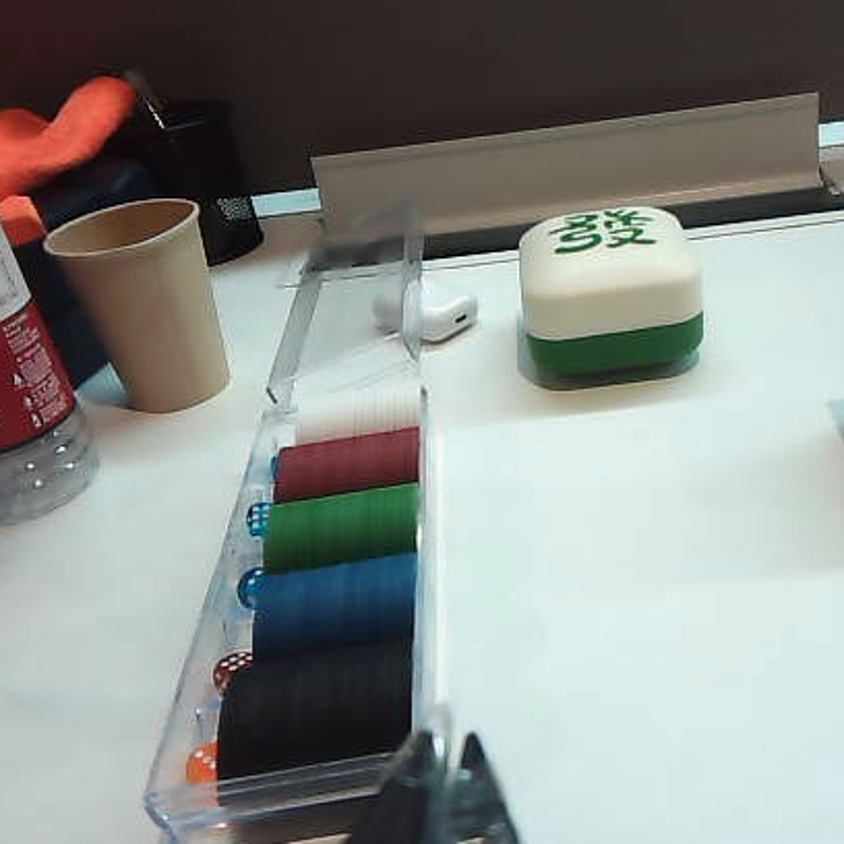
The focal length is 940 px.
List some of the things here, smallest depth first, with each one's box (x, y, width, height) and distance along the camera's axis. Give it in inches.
thread spool: [217, 641, 195, 139]; 10.0 in
small colored die: [184, 741, 33, 43]; 10.4 in
thread spool: [252, 552, 164, 110]; 11.3 in
small colored die: [213, 652, 39, 43]; 11.7 in
thread spool: [263, 482, 155, 93]; 12.7 in
thread spool: [273, 426, 147, 77]; 14.1 in
thread spool: [288, 379, 134, 66]; 15.4 in
small colored die: [519, 207, 184, 169]; 17.0 in
brown paper cup: [43, 199, 187, 213]; 17.8 in
white wireless earbud: [372, 279, 106, 64]; 20.3 in
black mesh pen holder: [120, 101, 143, 164]; 25.9 in

